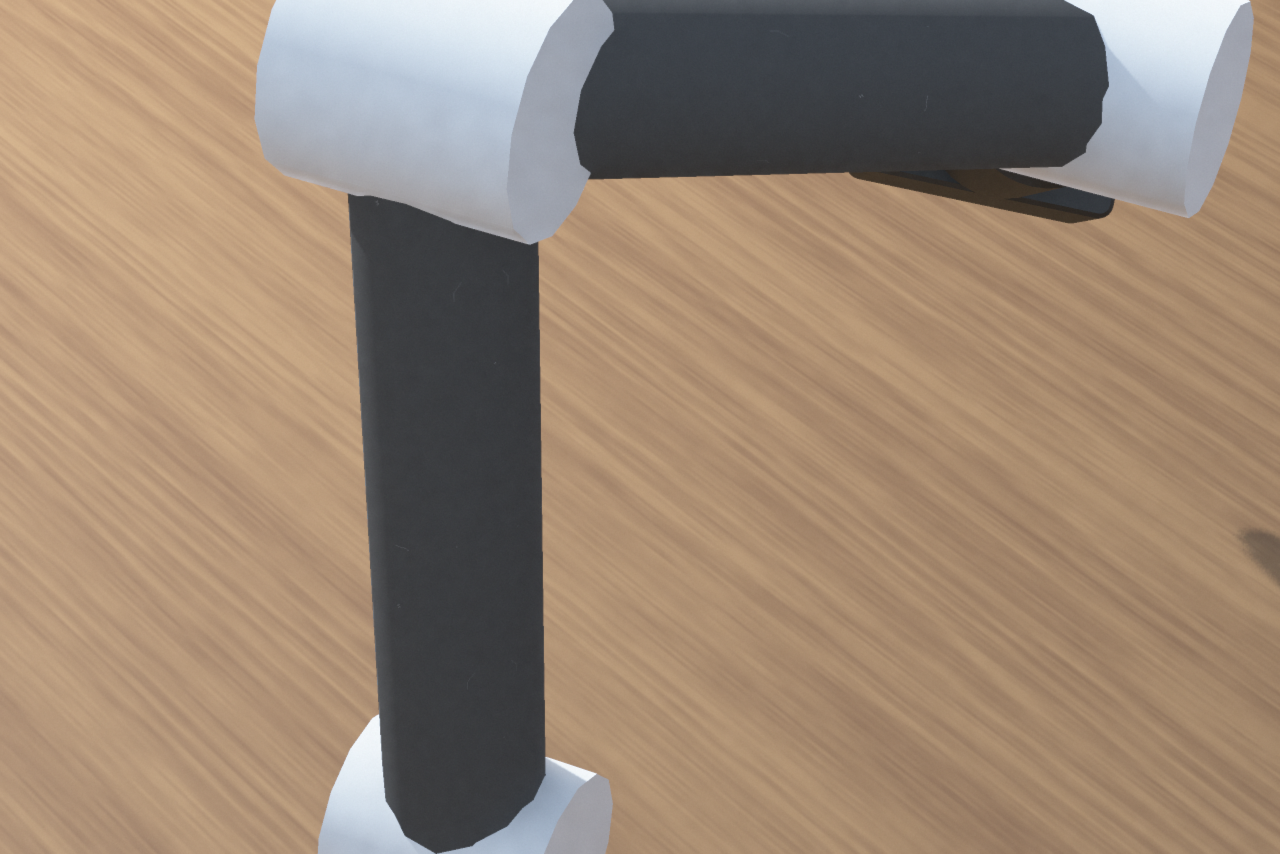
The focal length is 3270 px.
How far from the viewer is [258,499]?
1292 millimetres

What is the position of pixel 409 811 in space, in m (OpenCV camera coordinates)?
(-0.068, 0.114, 0.972)

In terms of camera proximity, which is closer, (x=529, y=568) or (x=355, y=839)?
(x=529, y=568)

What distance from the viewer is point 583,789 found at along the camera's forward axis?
0.987m

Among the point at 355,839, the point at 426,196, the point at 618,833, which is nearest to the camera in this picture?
the point at 426,196

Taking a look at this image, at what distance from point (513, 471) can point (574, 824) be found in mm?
148

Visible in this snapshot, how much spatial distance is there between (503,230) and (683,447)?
0.514 m

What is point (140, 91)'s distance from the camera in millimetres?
1509

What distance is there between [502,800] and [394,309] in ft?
0.610

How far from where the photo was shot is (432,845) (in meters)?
0.975

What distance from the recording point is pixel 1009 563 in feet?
4.162

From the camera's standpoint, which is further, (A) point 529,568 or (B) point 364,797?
(B) point 364,797

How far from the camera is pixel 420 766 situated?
0.956 meters

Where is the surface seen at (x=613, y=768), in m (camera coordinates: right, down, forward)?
(-0.010, 0.123, 1.182)

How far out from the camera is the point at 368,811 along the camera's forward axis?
0.984 m

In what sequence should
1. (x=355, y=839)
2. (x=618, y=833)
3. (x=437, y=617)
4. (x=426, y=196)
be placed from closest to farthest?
1. (x=426, y=196)
2. (x=437, y=617)
3. (x=355, y=839)
4. (x=618, y=833)

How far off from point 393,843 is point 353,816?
0.015 m

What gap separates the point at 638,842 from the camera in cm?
115.4

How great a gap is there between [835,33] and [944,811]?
0.386 m

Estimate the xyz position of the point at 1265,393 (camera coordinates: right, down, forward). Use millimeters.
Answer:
(258, -14, 1350)

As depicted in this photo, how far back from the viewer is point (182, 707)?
3.946 ft

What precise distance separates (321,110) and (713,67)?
10.6 cm

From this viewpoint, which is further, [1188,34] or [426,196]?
[1188,34]
